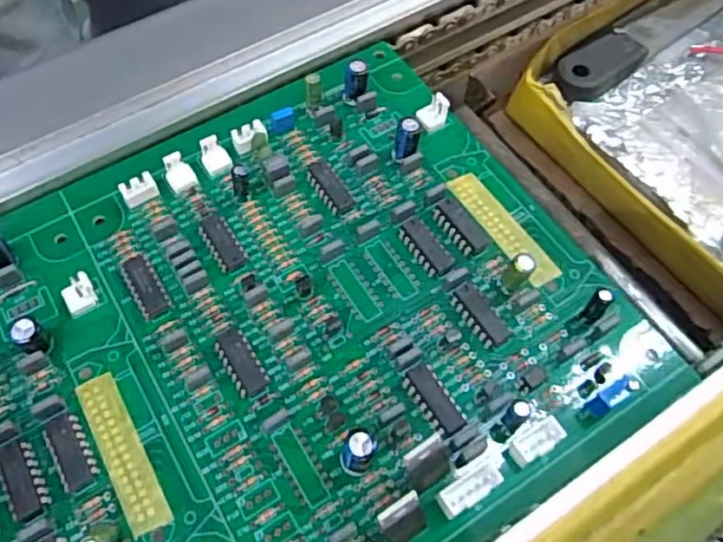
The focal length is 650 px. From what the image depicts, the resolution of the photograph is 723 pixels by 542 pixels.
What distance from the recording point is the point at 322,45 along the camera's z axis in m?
0.227

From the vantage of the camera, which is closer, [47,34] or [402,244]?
[402,244]

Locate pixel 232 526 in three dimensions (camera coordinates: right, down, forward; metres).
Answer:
(-0.031, 0.061, 0.159)

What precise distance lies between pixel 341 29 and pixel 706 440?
169mm

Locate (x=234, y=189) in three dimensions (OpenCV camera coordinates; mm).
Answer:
(-40, -25, 199)

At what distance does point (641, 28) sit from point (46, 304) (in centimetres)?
31.6

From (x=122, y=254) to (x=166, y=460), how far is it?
6.2 centimetres

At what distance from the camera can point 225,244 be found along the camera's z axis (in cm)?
19.0

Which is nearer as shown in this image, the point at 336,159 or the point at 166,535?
the point at 166,535

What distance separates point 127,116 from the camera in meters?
0.205

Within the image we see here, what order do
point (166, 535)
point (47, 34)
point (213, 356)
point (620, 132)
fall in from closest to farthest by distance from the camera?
point (166, 535), point (213, 356), point (620, 132), point (47, 34)

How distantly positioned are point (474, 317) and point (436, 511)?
51mm

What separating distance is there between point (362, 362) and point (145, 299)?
64 millimetres

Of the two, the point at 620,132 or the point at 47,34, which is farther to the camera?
the point at 47,34

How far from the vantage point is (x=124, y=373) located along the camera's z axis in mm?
175

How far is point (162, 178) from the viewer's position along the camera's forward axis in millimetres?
200

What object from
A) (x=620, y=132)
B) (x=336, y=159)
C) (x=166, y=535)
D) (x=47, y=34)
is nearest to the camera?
(x=166, y=535)

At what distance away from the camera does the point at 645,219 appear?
0.294 meters

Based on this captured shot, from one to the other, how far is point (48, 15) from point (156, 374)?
37.5cm

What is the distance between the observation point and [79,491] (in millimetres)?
160

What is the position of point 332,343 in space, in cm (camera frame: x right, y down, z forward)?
(-0.8, 2.0, 18.1)

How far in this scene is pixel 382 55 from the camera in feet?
0.764

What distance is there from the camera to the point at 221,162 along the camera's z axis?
0.205m
